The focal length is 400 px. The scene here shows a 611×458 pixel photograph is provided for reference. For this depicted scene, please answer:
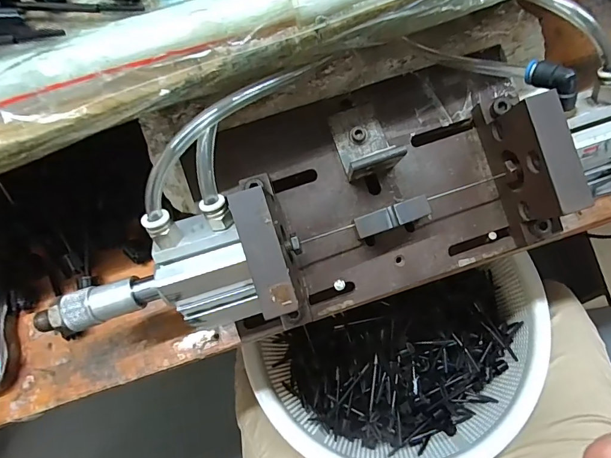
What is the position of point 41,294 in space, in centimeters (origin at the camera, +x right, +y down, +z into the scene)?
(-20.0, 5.0, 33.4)

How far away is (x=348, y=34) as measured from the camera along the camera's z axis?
219mm

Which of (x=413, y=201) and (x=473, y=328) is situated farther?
(x=473, y=328)

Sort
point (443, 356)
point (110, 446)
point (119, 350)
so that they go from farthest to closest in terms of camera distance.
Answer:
point (110, 446) > point (443, 356) > point (119, 350)

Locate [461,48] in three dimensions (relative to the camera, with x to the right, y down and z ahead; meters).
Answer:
(0.123, -0.142, 0.303)

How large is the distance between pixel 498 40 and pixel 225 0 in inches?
8.46

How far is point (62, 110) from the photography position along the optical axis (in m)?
0.22

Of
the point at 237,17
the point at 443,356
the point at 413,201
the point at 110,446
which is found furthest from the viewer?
the point at 110,446

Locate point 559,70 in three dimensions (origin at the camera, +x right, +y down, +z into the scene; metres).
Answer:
(0.145, -0.090, 0.213)

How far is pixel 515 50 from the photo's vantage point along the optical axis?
0.996 ft

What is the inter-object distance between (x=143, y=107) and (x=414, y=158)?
17.5 centimetres

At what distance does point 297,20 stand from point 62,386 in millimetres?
302

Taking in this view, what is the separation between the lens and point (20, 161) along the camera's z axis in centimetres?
22.5

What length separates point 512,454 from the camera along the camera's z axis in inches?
15.20

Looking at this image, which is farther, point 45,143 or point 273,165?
point 273,165

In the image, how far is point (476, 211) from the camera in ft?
0.92

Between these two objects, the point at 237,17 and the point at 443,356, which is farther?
the point at 443,356

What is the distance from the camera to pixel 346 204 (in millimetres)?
287

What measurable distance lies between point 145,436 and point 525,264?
0.98 meters

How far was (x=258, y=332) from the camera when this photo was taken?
28.2 cm

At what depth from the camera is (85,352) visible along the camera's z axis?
1.053 feet

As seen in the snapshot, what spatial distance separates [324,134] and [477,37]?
146mm

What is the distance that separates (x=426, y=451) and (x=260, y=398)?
0.667 feet
